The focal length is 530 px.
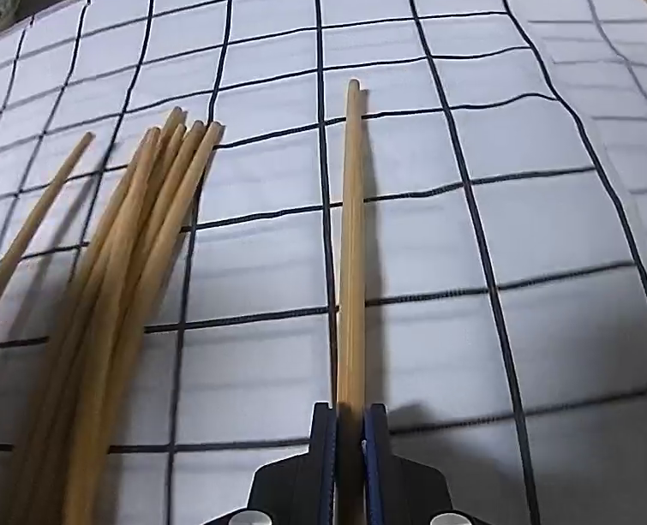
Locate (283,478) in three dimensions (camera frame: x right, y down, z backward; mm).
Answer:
(-8, 39, -91)

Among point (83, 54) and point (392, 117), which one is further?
point (83, 54)

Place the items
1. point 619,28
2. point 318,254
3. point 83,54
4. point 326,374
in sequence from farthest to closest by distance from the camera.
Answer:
point 83,54
point 619,28
point 318,254
point 326,374

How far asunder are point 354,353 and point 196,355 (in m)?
0.049

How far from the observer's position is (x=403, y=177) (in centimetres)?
17.7

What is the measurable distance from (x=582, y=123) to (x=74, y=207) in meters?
0.202

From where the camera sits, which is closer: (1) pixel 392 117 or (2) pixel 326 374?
(2) pixel 326 374

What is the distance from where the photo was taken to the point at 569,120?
0.177 meters

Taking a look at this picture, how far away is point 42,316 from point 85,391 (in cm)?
4.5

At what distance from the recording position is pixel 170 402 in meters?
0.146

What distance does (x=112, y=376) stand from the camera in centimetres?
15.0

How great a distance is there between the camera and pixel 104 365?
0.149 m

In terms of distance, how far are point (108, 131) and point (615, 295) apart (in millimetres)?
216

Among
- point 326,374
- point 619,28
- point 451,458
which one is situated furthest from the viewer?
point 619,28

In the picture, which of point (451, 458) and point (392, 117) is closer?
point (451, 458)

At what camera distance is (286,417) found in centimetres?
13.8

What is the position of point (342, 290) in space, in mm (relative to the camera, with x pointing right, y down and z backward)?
(5, 8, -150)

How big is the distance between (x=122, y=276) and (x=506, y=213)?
0.127m

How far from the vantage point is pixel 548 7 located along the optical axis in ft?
0.750

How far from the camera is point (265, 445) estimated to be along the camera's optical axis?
0.134m

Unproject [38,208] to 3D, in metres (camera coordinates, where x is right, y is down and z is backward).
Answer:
(-0.119, -0.024, -0.198)

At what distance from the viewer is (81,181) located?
0.209 m

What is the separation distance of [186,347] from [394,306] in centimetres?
6.4
